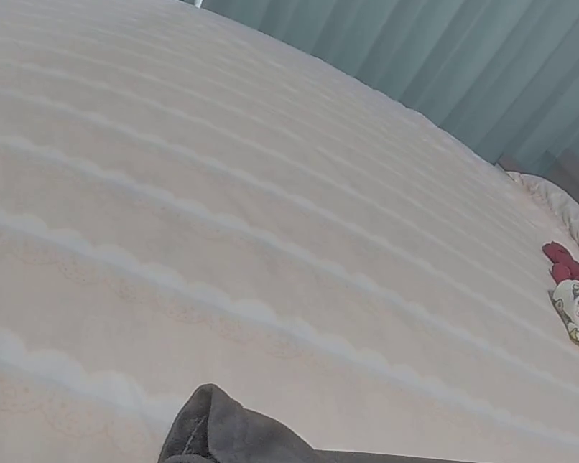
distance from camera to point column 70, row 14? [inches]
22.4 in

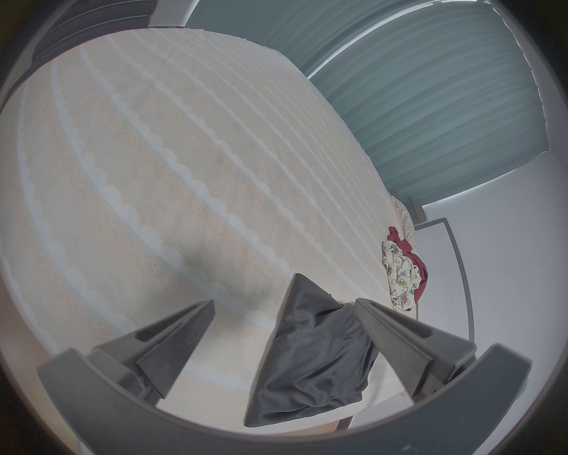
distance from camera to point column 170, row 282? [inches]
4.6 in

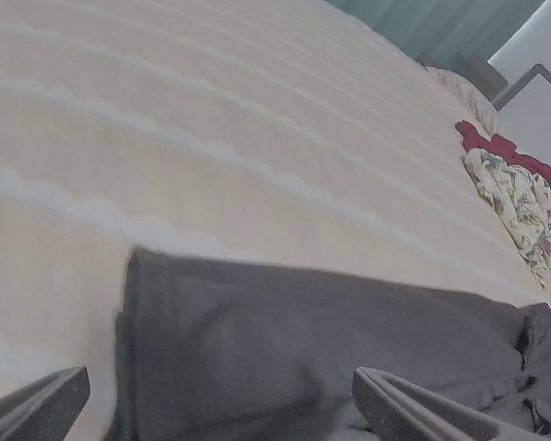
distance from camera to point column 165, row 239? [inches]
5.5 in

